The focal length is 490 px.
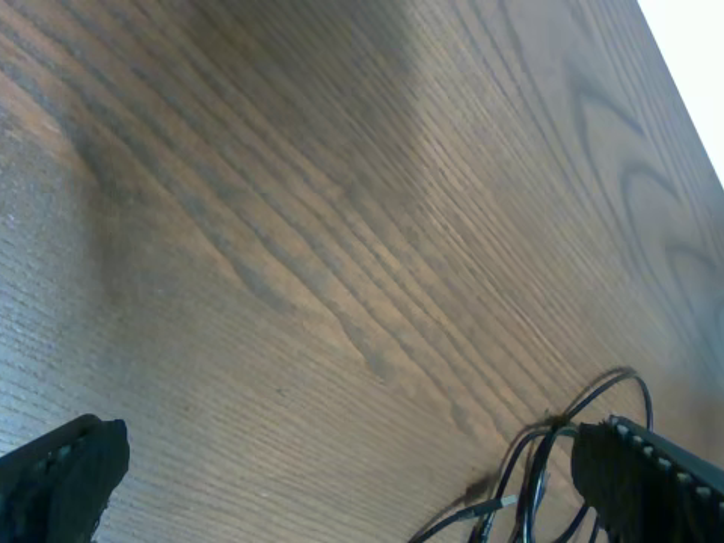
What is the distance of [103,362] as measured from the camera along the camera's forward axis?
0.201 m

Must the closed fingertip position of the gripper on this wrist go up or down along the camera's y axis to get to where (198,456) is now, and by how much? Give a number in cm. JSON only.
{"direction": "down", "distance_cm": 5.3}

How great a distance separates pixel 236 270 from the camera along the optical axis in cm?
22.8

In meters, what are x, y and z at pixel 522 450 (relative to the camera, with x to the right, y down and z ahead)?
(0.120, 0.134, 0.368)

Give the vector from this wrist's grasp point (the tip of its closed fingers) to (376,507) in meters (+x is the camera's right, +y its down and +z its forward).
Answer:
(0.011, 0.108, 0.199)

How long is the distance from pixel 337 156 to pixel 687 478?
0.209 m

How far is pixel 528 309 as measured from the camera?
1.150 ft

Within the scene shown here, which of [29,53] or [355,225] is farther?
[355,225]

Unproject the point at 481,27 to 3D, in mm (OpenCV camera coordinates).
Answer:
(72, -146, 294)

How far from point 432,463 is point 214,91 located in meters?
0.253

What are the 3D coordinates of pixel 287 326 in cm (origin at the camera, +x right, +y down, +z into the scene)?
(-3.8, 2.8, 24.6)

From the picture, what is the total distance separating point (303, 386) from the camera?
0.839 ft

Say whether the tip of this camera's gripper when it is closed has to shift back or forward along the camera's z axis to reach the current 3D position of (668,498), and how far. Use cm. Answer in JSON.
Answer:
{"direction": "back", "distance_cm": 2.1}

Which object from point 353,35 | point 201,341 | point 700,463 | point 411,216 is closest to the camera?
point 700,463

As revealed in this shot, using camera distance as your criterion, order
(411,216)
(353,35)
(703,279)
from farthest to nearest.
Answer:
(703,279)
(411,216)
(353,35)

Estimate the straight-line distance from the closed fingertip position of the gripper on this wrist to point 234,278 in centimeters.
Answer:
14.8

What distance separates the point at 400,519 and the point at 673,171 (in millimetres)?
379

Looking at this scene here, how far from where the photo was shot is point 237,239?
0.227m

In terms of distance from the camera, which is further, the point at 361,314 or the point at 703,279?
the point at 703,279

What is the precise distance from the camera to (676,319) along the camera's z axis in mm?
479

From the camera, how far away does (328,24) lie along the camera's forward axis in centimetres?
23.8

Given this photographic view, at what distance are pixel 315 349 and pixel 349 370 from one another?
0.026 m

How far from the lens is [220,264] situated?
224 millimetres

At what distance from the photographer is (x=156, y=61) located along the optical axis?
0.651ft

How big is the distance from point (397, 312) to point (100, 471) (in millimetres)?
206

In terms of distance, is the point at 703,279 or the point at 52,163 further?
the point at 703,279

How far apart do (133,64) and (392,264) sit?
15.9 cm
